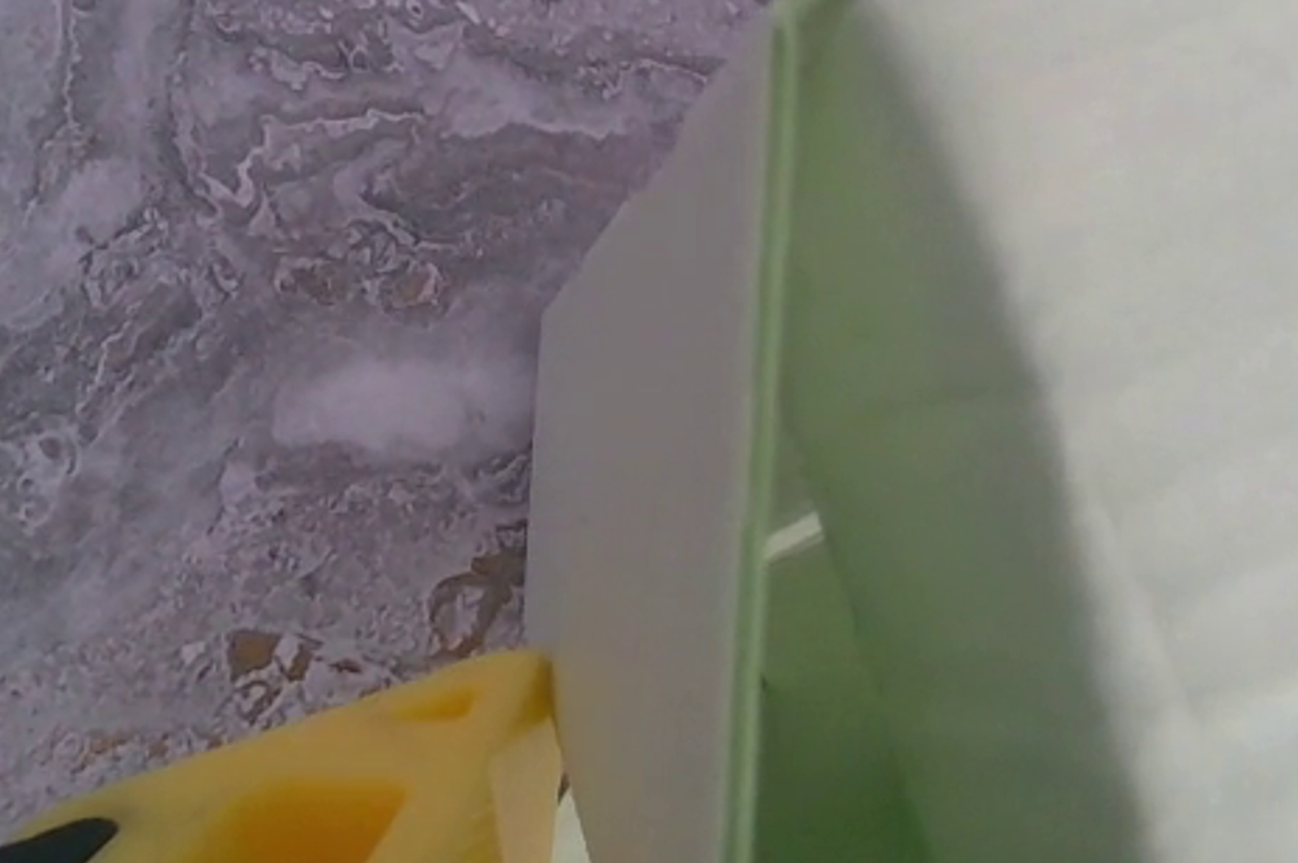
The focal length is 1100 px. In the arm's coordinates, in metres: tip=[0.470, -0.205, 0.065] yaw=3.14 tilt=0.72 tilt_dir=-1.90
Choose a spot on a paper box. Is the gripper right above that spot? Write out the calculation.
Paper box: pixel (1072, 472)
Going straight down, the gripper lands at: (635, 670)
Error right in the picture ≈ 0.004 m
Error up in the picture ≈ 0.017 m
Picture right, in the arm's axes = (cos(yaw), sin(yaw)) = (cos(3.14), sin(3.14)) = (-1.000, 0.002)
Picture up, in the arm's axes = (-sin(yaw), cos(yaw)) = (-0.002, -1.000)
Move = error right × picture right + error up × picture up = 0.004 × (-1.000, 0.002) + 0.017 × (-0.002, -1.000) = (-0.004, -0.017) m
Goal = tip + move = (0.470, -0.205) + (-0.004, -0.017) = (0.466, -0.222) m
Distance to move = √((-0.004)² + (-0.017)²) = 0.017 m
Lined up (within 0.02 m)? 0.017 < 0.02, so yes
